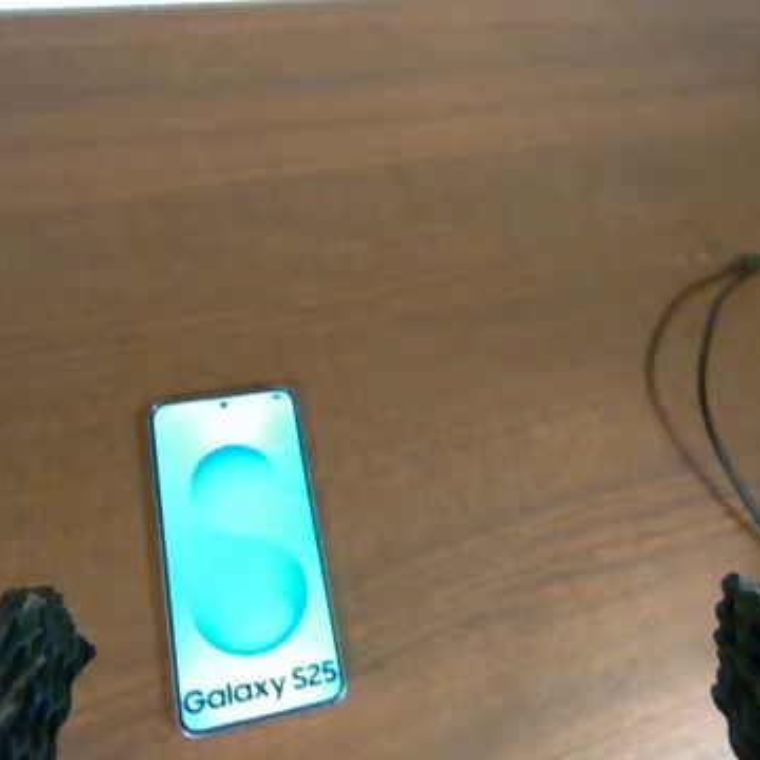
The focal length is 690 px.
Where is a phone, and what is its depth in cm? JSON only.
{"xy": [258, 668], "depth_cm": 29.1}
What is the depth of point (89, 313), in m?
0.349
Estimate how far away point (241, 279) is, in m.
0.376
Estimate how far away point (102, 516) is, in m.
0.312
